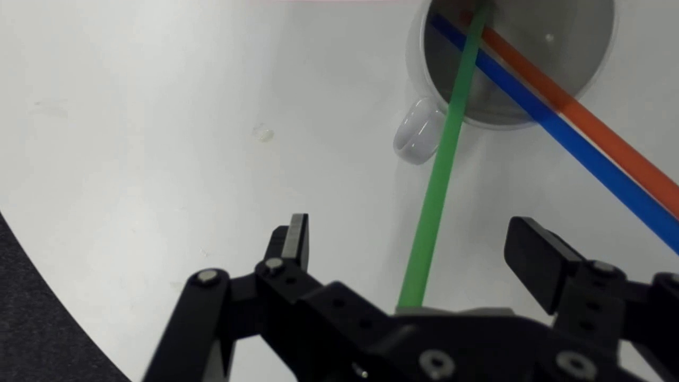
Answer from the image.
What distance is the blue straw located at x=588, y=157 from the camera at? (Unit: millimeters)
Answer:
Approximately 155 mm
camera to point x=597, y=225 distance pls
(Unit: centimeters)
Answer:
Approximately 29.1 cm
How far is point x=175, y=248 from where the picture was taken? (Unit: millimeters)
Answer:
Approximately 312 mm
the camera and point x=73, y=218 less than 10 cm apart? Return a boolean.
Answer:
False
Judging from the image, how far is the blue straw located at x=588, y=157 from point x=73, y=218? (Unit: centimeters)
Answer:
Approximately 36.8 cm
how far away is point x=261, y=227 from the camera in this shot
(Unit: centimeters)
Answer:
Approximately 30.4 cm
